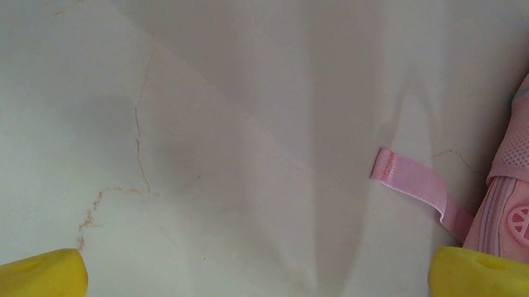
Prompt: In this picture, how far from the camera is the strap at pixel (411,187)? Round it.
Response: 27 centimeters

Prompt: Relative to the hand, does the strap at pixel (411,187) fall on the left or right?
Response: right

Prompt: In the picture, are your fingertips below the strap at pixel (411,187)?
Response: yes

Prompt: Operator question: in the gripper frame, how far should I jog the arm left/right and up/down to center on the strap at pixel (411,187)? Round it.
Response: 12 centimeters to the right, then 8 centimeters down

